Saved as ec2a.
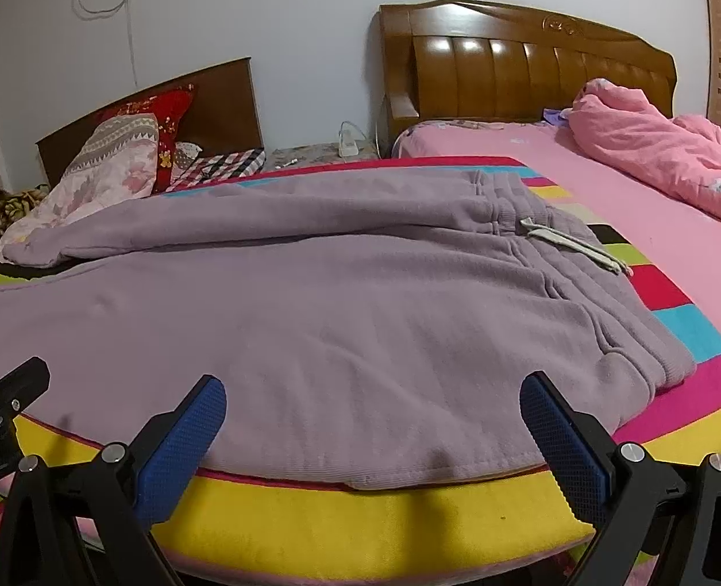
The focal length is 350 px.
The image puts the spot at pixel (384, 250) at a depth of 0.297 meters.
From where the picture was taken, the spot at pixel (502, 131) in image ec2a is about 1.171 meters away.
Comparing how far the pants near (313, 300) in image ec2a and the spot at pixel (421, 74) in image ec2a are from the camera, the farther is the spot at pixel (421, 74) in image ec2a.
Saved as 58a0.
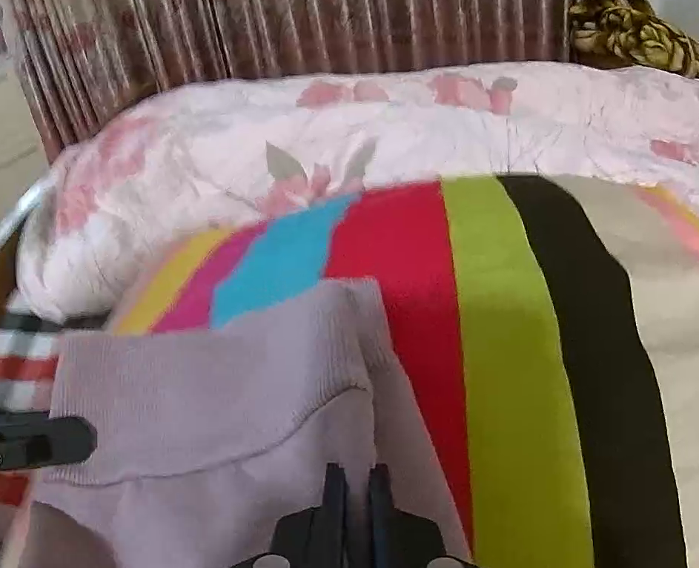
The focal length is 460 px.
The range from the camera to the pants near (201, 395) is 0.174 meters.
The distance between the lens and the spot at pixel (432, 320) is 0.206 meters.
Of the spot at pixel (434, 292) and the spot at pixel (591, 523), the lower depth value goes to the spot at pixel (591, 523).
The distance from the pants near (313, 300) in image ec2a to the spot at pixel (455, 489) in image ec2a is 0.163 meters.
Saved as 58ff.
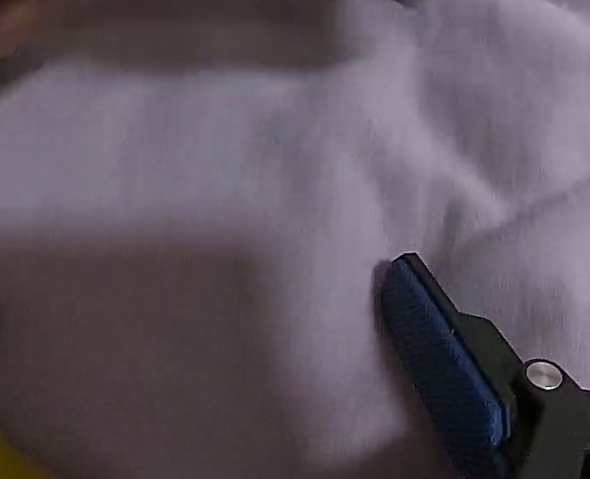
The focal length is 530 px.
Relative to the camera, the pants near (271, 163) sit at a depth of 0.129 meters.
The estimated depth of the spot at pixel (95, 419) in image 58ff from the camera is 0.109 meters.
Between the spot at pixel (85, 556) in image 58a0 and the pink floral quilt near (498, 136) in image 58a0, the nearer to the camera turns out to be the spot at pixel (85, 556) in image 58a0.
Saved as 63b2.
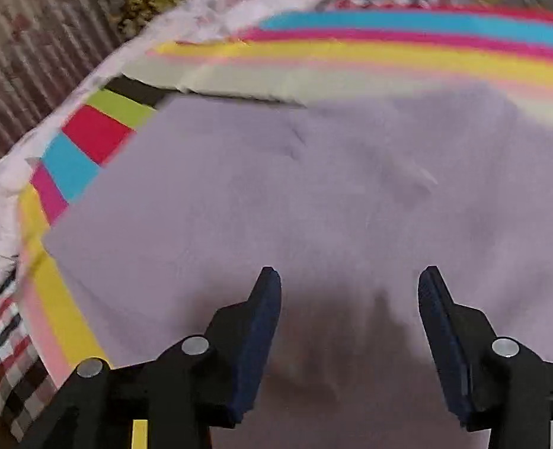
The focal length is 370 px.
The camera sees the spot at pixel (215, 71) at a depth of 0.463 meters.
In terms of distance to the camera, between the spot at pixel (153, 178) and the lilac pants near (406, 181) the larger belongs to the spot at pixel (153, 178).
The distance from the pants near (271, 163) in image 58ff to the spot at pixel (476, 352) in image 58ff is 0.068 meters.
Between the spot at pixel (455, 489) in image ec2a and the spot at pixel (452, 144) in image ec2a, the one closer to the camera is the spot at pixel (455, 489) in image ec2a.
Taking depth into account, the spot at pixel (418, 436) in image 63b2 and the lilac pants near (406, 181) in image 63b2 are 0.141 meters apart.
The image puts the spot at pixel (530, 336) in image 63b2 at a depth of 0.123 meters.
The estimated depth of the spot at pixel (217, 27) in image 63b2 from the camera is 1.006 meters.
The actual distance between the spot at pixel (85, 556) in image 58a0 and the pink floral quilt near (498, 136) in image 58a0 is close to 0.537 meters.
